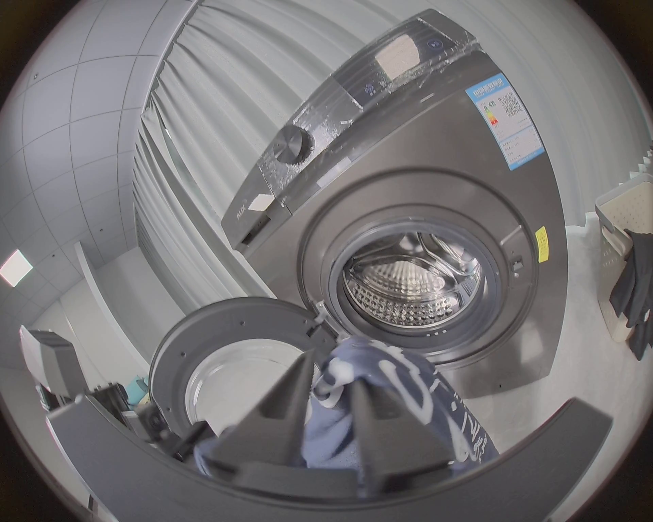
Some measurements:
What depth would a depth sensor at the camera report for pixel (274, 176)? 10.8 in
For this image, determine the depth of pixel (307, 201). 11.0 in
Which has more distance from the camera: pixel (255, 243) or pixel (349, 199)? Pixel (255, 243)
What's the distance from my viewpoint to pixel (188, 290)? 78.7 in
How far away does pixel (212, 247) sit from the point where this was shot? 48.8 in
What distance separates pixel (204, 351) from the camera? 10.5 in
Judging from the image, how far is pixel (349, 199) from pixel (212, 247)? 53.3 in
